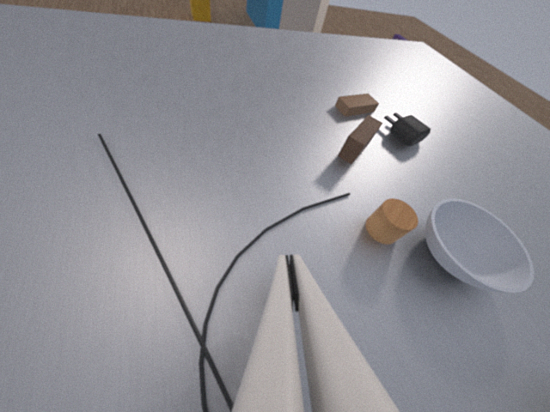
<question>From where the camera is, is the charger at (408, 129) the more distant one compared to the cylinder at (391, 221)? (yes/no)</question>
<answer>Yes.</answer>
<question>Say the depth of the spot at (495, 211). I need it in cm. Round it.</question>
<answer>25 cm.</answer>
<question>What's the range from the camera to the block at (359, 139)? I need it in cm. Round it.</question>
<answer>24 cm.</answer>
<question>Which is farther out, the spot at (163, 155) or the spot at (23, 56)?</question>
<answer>The spot at (23, 56).</answer>
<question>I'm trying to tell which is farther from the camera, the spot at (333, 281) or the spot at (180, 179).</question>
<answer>The spot at (180, 179).</answer>
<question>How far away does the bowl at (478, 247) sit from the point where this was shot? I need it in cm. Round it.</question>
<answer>21 cm.</answer>
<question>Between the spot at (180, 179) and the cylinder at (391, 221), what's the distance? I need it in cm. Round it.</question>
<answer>19 cm.</answer>
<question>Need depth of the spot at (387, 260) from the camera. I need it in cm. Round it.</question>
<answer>19 cm.</answer>
